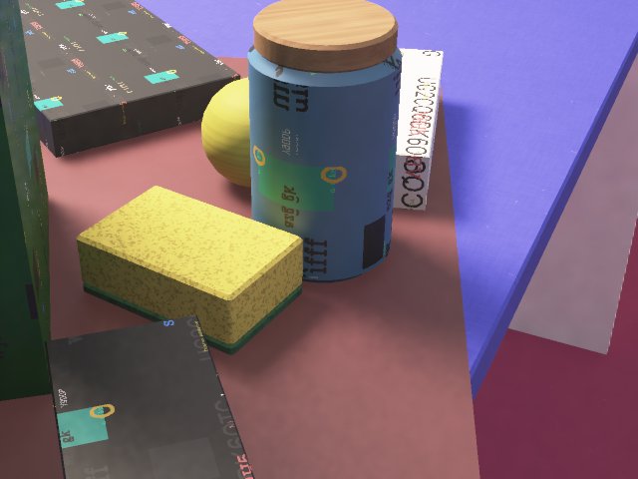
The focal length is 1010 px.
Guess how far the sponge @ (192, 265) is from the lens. 524 millimetres
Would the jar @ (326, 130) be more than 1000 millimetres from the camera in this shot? nope
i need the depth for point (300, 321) 547 millimetres
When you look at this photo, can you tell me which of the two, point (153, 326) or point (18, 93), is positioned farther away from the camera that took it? point (18, 93)
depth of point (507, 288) 576 millimetres
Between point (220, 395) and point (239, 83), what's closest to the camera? point (220, 395)
